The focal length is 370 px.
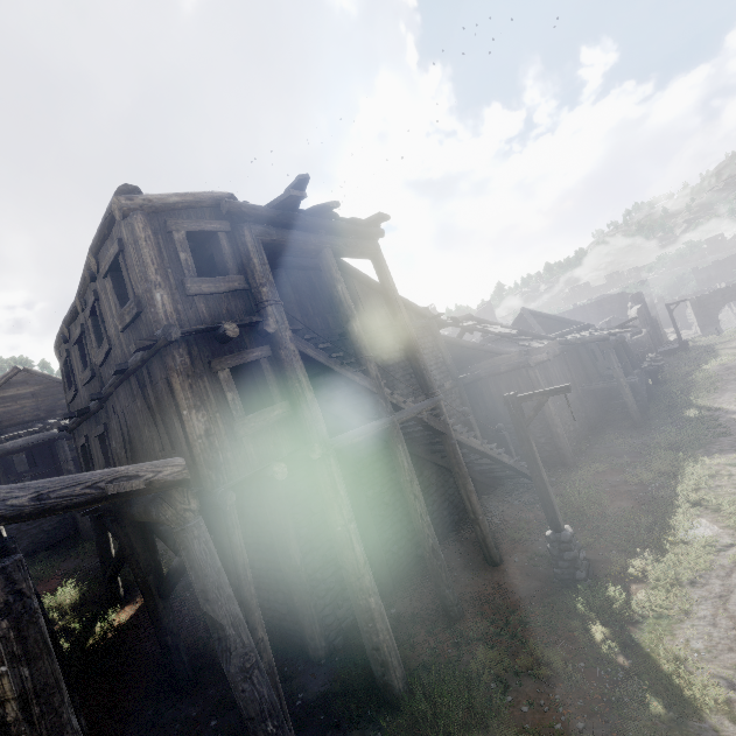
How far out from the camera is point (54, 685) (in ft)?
13.3

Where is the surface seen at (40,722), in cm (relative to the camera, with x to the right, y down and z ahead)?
(-340, 367, 388)

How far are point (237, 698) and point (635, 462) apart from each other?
629 inches

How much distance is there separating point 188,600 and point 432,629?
7.95 meters

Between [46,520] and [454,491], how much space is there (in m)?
19.0

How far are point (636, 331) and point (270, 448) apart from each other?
33.4 m

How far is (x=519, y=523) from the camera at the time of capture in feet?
41.2

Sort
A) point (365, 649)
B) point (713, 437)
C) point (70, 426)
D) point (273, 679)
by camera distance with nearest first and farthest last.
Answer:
1. point (273, 679)
2. point (365, 649)
3. point (70, 426)
4. point (713, 437)

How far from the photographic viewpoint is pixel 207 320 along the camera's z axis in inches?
280

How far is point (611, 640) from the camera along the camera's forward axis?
23.4 feet

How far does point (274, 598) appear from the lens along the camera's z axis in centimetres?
969

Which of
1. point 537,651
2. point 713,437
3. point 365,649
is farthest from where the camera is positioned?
point 713,437

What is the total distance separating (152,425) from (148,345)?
1894mm

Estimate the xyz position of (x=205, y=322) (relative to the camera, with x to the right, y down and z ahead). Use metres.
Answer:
(-3.08, -0.87, 7.07)

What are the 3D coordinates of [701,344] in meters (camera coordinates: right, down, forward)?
(31.96, -2.26, 35.84)

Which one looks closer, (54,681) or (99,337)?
(54,681)

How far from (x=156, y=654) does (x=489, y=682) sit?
845cm

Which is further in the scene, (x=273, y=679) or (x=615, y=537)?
(x=615, y=537)

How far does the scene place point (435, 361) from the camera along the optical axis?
15.9 meters

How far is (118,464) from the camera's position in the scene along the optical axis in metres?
9.26

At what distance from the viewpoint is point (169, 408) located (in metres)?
6.75

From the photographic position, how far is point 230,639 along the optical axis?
5.24 metres

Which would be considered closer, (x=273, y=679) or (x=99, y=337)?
(x=273, y=679)
